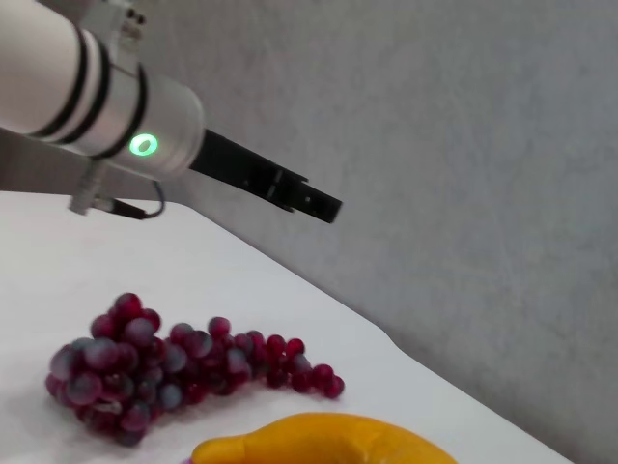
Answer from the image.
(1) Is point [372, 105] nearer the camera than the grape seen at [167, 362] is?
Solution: nope
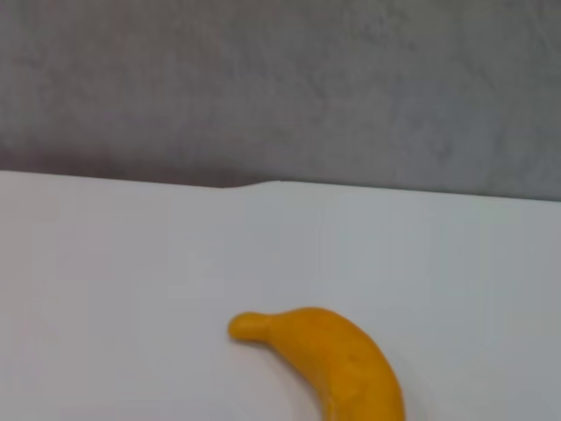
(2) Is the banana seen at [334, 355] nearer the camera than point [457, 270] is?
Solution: yep
